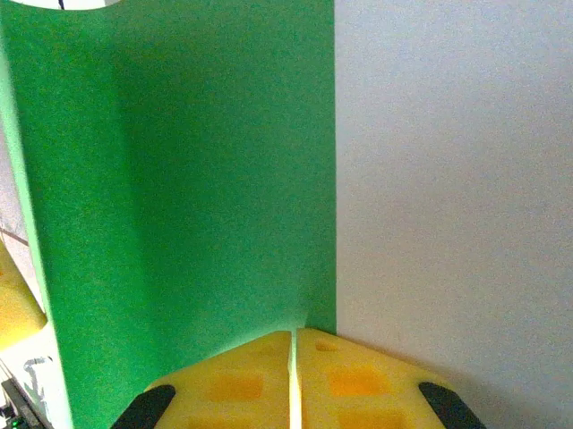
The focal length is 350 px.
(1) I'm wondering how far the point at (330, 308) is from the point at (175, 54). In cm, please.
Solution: 8.2 centimetres
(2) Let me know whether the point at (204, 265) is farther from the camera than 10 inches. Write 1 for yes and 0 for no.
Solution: 0
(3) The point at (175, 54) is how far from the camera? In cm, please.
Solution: 10.0 centimetres
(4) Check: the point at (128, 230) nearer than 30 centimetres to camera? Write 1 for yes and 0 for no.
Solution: 1
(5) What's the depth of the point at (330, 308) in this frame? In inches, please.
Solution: 3.3 inches
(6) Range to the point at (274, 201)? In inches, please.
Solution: 3.5 inches
